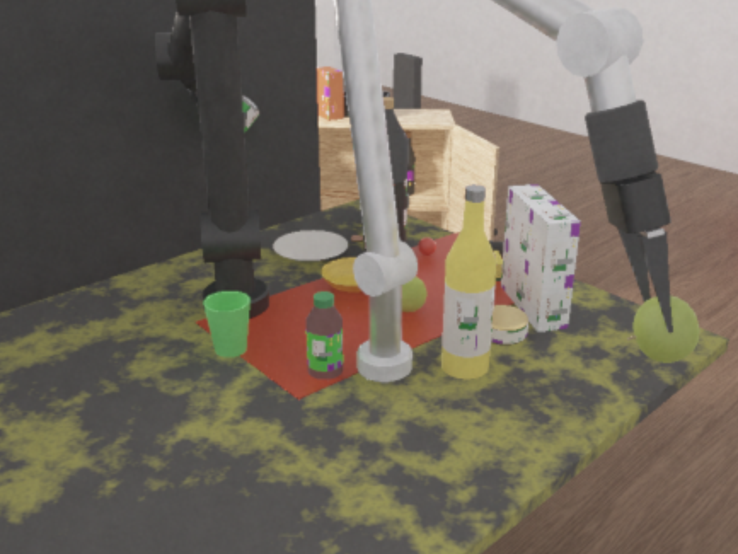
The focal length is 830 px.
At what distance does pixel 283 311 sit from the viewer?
58.47 inches

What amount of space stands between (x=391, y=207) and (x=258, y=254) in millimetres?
322

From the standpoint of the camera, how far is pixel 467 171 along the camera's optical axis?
9.097ft

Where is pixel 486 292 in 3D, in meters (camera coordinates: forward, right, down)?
(1.229, 0.175, 0.023)

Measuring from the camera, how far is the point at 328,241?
1.745 m

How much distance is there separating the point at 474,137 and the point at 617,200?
1.866 meters

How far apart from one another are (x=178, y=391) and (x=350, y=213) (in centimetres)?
75.1

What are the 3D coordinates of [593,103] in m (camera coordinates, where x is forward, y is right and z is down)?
(0.869, 0.240, -0.186)

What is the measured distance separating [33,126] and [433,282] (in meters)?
0.790

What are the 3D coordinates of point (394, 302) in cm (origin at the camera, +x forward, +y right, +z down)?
(123.7, 3.9, 3.8)

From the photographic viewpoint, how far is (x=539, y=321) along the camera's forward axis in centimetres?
140.3

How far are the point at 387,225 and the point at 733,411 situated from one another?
1.606 m

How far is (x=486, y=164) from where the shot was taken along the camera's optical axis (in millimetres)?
2653

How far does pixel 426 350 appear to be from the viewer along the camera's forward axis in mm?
1366

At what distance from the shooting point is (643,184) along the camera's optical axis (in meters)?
0.841

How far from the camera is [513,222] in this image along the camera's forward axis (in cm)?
147.3

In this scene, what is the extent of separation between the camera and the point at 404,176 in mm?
1642
